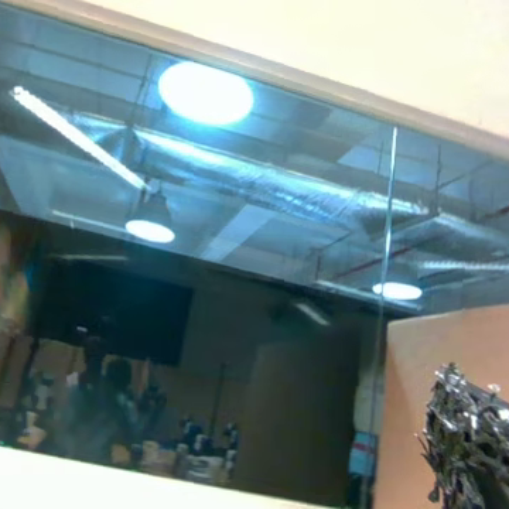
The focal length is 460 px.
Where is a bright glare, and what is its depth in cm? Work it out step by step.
Location: (208, 94)
Edges: (158, 81), (251, 108)
Size in the image = sqrt((251 - 158)^2 + (108 - 81)^2) = 97 px
Physical size ≈ 24.1 cm
Depth = focal length * physical size / size in the image = 460 * 24.1 / 97 = 114.3 cm
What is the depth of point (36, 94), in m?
1.263
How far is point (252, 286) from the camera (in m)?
1.077
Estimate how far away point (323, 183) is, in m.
1.296
